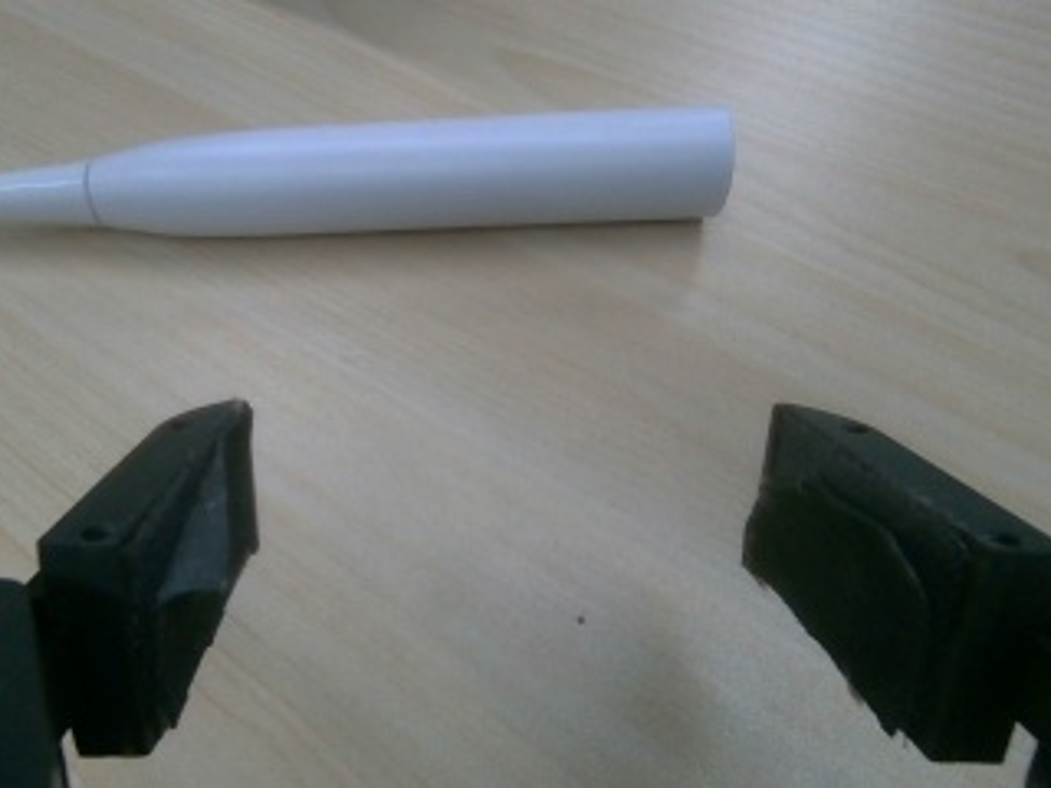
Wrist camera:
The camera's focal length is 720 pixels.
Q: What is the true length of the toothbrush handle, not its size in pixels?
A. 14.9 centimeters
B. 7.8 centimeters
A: A
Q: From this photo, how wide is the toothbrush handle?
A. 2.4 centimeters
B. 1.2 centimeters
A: A
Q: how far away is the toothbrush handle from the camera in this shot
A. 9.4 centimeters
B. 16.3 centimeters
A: B
